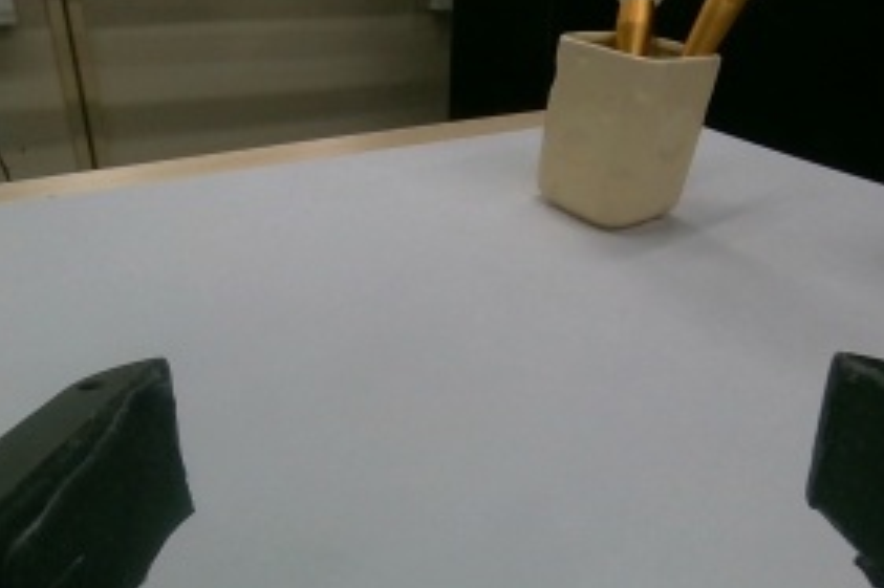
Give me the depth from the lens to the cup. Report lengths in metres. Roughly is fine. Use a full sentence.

From where the picture was taken, the cup is about 0.41 meters away.

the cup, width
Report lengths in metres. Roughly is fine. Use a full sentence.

The span of the cup from edge to edge is 0.10 meters.

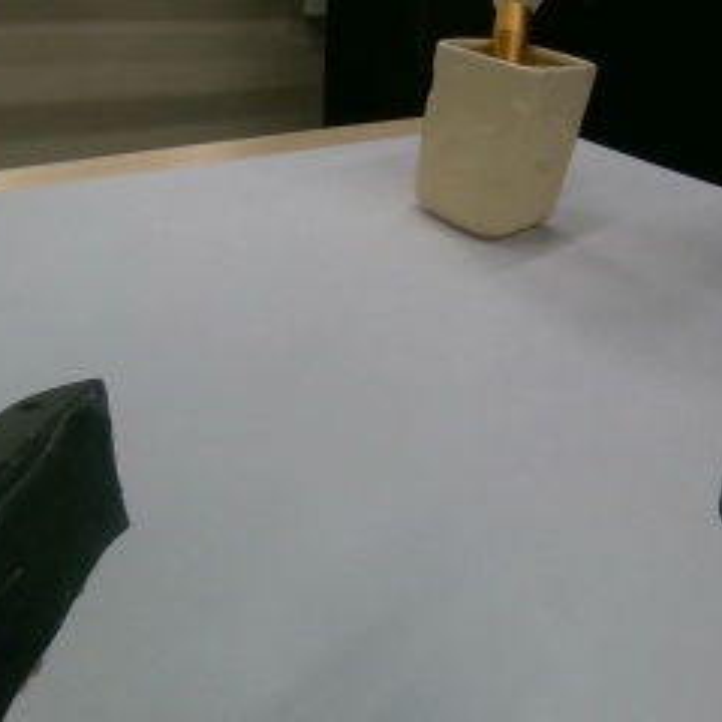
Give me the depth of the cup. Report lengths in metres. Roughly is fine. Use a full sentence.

From where the picture was taken, the cup is about 0.39 meters away.

